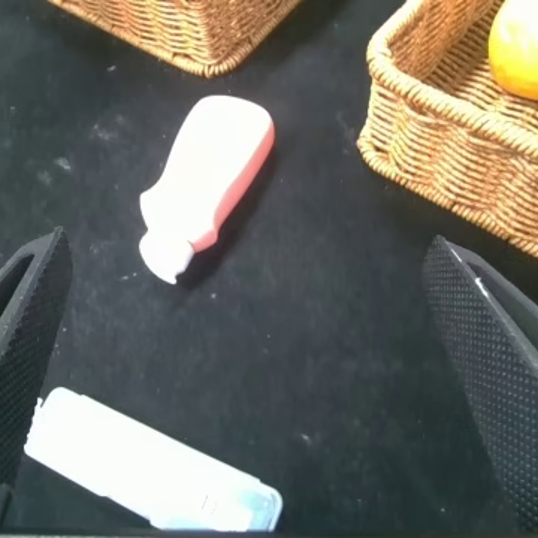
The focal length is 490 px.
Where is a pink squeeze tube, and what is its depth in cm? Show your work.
Pixel: (224, 136)
Opposite edges: (148, 265), (247, 102)
Span in the image = sqrt((247 - 148)**2 + (265 - 102)**2) = 191 px
Actual span ~ 11.3 cm
Distance from the camera = focal length * actual span / span in the image = 490 * 11.3 / 191 = 29.0 cm
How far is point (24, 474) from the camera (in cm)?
24.5
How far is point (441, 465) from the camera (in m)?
0.210
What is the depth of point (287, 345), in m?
0.247
